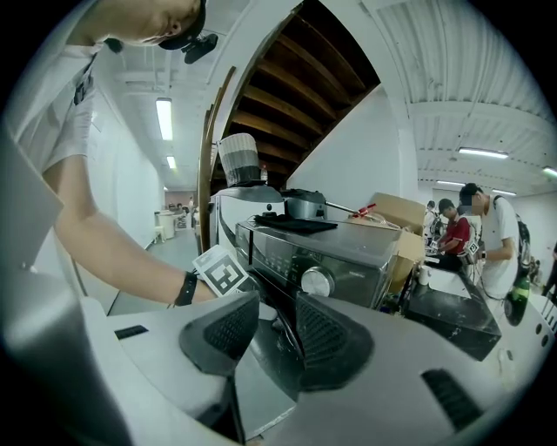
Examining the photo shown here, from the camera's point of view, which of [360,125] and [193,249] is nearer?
[360,125]

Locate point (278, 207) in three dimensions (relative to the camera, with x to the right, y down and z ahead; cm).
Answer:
(-0.1, -15.5, 107.8)

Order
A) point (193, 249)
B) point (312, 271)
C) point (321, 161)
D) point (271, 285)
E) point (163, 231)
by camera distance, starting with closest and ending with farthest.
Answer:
point (312, 271) → point (271, 285) → point (321, 161) → point (193, 249) → point (163, 231)

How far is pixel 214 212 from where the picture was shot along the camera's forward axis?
111.6cm

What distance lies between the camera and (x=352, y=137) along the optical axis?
1.35m

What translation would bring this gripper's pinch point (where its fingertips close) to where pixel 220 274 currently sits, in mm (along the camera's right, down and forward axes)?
(-90, 29, 98)

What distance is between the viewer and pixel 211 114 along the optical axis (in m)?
1.29

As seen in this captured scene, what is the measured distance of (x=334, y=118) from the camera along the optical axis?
134.5cm

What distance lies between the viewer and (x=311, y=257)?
0.855ft

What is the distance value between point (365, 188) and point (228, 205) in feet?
5.04

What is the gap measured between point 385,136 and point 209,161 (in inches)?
88.47

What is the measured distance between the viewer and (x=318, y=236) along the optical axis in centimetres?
37.6

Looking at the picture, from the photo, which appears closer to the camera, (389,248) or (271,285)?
(389,248)

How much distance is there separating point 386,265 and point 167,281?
38.0 centimetres

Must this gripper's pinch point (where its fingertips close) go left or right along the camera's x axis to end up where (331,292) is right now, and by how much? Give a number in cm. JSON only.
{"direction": "right", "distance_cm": 10.1}

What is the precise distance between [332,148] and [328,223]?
1.53 meters

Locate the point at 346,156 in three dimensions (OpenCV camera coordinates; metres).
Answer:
(0.889, -0.909, 1.469)

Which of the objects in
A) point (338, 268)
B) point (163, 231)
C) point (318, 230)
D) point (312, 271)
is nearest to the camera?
point (338, 268)

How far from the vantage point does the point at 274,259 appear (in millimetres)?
353

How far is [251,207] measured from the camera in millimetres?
922

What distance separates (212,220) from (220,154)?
62.5 cm

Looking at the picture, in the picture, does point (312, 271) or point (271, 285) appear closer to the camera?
point (312, 271)

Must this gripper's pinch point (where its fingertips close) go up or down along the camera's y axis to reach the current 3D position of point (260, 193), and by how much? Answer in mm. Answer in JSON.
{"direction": "up", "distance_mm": 299}

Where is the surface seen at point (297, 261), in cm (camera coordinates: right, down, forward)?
(4.3, 8.0, 28.9)

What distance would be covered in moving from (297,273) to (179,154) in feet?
14.34

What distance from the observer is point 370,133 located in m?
1.19

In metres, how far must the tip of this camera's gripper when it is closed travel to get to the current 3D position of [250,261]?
0.39
